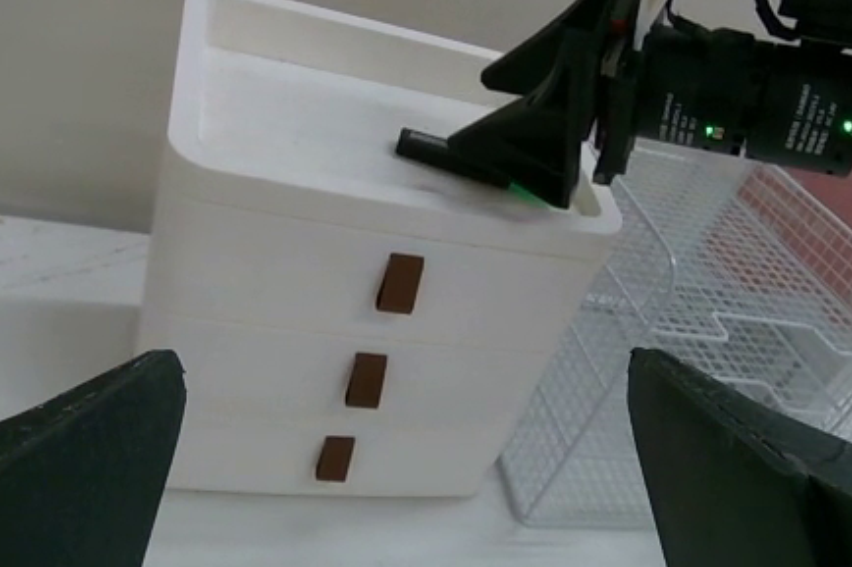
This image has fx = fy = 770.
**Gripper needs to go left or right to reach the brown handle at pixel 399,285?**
Left

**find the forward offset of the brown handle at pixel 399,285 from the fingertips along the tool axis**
About 18.9 cm

